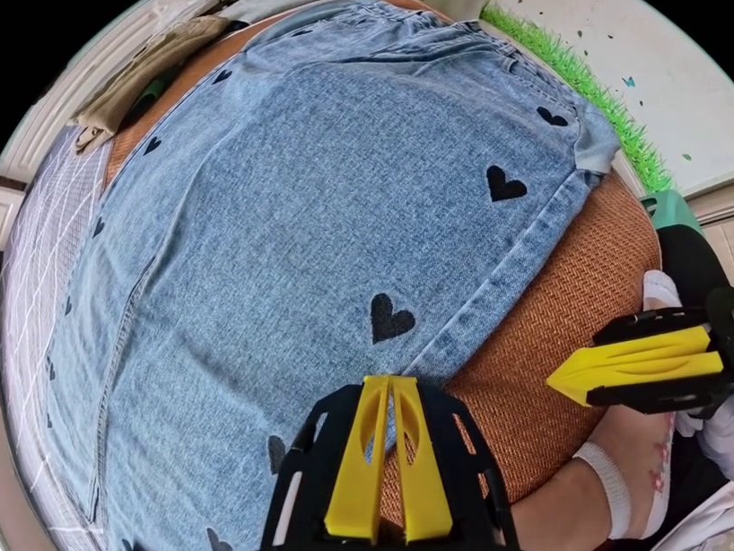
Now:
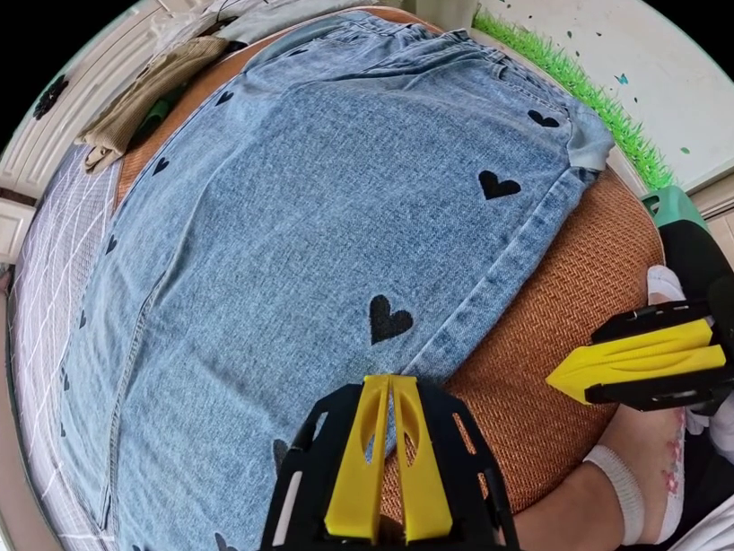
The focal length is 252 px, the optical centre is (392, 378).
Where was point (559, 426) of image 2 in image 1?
[552, 423]
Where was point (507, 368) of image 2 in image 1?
[504, 364]
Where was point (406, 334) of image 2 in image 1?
[407, 334]
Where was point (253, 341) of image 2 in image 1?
[248, 336]
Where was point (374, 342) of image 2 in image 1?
[375, 341]
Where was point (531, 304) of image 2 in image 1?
[530, 302]
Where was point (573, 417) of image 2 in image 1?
[566, 415]
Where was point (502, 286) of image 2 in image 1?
[505, 289]
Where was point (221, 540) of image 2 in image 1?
[213, 535]
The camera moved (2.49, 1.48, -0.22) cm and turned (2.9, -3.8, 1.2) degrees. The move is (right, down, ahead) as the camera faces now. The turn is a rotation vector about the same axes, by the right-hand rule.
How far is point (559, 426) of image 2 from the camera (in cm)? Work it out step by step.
In image 1: (552, 423)
Lens distortion: too large to triangulate
Estimated depth ≈ 35.7 cm
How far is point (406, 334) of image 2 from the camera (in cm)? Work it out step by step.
In image 1: (407, 334)
Lens distortion: small
Corrected for the turn = (407, 334) rotated by (-2.9, 3.8, -1.2) degrees = (423, 346)
Shift in x = 423 − 406 = 17 px
Pixels from centre = 423 − 392 = 31 px
Depth = (focal length × move right − pixels from centre × move ahead) / shift = (252 × 2.49 − 31 × (-0.22)) / 17 = (627.48 − (-6.82)) / 17 = 634.3 / 17 = 37.3 cm
